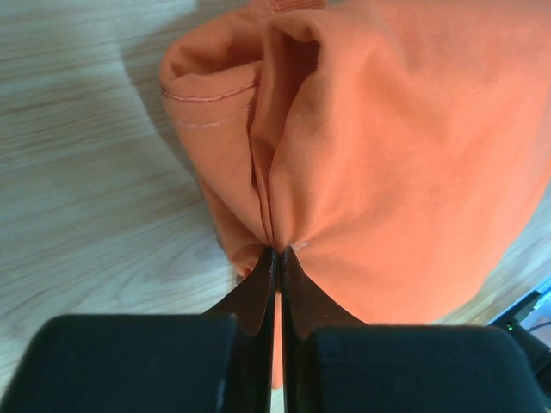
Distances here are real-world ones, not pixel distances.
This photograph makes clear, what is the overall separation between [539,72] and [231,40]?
15.6cm

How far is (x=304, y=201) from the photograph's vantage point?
0.407 ft

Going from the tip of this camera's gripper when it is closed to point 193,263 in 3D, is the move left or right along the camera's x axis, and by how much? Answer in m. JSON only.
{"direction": "left", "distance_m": 0.035}

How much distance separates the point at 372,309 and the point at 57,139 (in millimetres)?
165

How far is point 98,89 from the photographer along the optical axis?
3.47 inches

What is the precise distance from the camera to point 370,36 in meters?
0.106

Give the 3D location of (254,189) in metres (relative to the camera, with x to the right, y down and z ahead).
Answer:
(-0.010, -0.007, 0.121)

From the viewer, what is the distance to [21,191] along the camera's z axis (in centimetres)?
9.1

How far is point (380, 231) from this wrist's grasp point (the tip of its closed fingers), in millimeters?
51

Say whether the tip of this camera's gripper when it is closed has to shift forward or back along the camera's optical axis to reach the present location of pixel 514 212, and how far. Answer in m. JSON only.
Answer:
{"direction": "forward", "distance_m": 0.071}

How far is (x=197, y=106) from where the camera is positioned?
0.098 meters

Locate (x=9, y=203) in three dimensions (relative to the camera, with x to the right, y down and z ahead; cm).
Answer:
(-7.5, -0.2, 9.1)

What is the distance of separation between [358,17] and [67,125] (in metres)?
0.091

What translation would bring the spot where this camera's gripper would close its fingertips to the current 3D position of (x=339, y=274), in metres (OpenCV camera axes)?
(0.029, 0.011, 0.011)

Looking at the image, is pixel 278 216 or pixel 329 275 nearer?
pixel 278 216

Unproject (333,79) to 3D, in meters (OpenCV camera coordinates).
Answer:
(0.016, -0.041, 0.105)

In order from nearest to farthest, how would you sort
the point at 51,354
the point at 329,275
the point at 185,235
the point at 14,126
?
1. the point at 51,354
2. the point at 14,126
3. the point at 185,235
4. the point at 329,275

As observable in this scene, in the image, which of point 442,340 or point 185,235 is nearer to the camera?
point 442,340

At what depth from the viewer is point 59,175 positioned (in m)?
0.094

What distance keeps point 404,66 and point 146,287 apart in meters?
0.128

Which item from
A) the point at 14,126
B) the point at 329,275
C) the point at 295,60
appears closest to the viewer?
the point at 14,126

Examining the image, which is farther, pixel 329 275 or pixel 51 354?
pixel 329 275

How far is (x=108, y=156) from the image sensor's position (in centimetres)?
9.8

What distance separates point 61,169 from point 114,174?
0.045 ft

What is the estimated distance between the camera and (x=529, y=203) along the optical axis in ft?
0.752

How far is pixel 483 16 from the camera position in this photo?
0.444 ft
